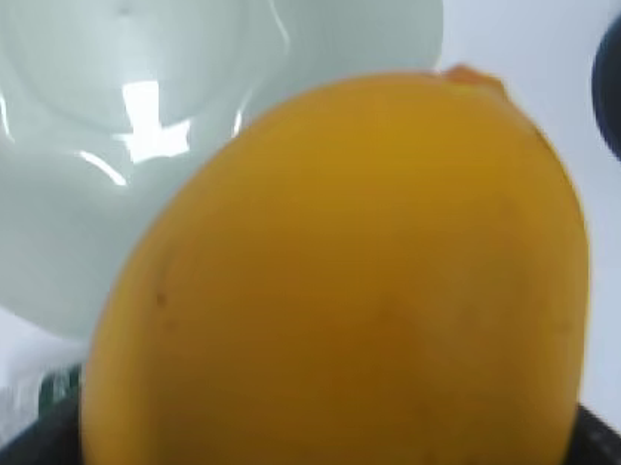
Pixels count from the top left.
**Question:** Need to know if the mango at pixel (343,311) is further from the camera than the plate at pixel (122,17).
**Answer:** No.

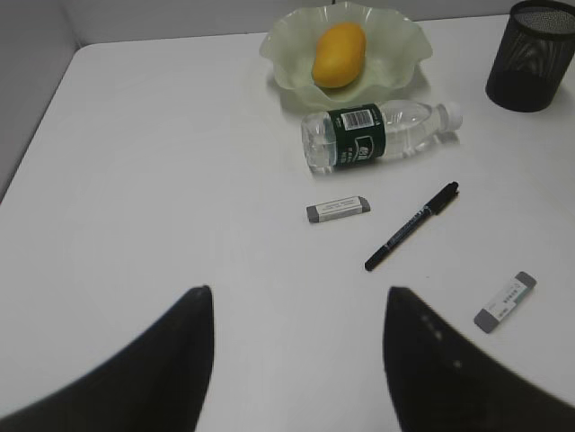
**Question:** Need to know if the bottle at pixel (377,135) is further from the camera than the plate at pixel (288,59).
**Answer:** No.

